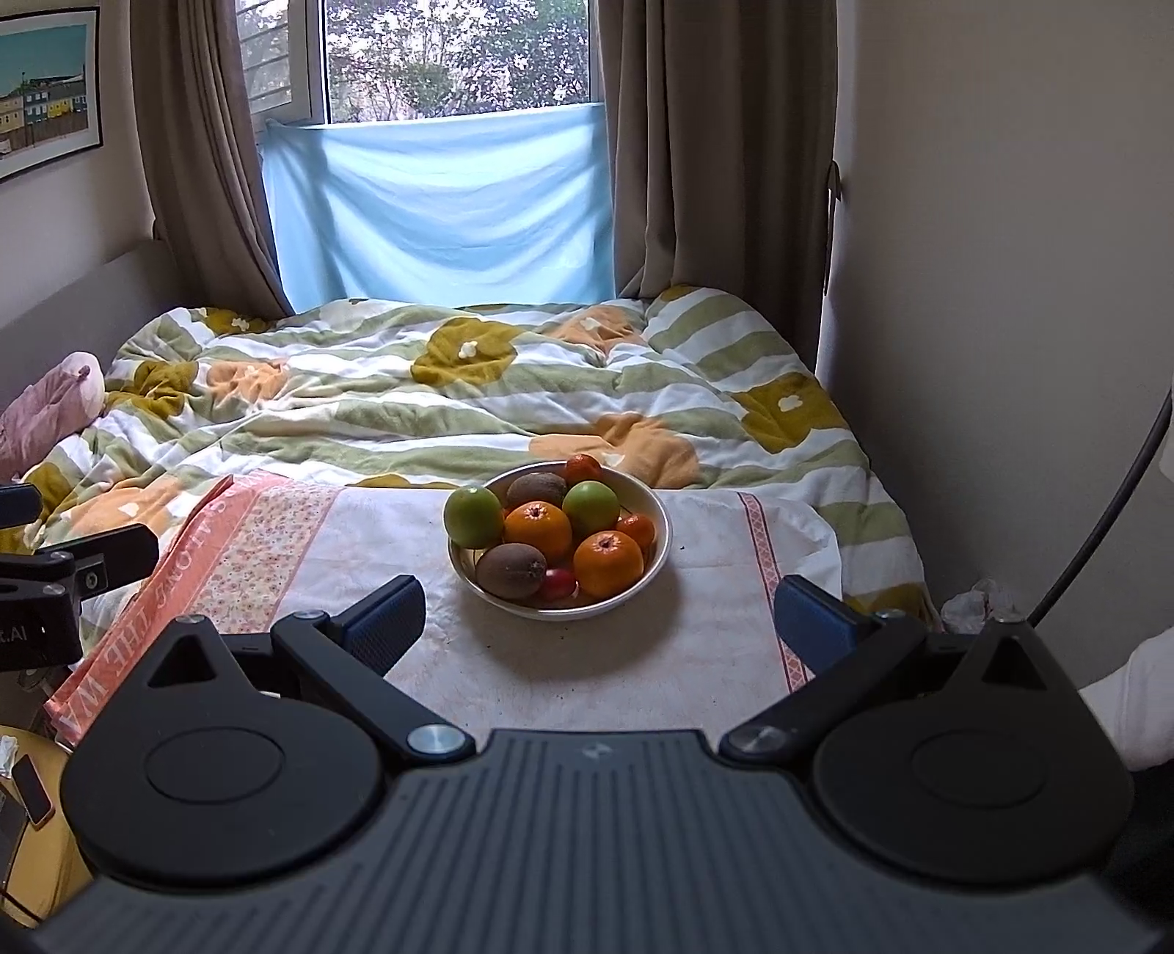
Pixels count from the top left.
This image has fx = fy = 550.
Between the kiwi at (511, 571) and the bowl at (637, 498), the distance is 16 centimeters.
The orange at (609, 561) has a width of 6 centimeters.
From the look of it, the kiwi at (511, 571) is 41 centimeters from the camera.
Between the bowl and the orange at (609, 561), the one that comes first in depth is the orange.
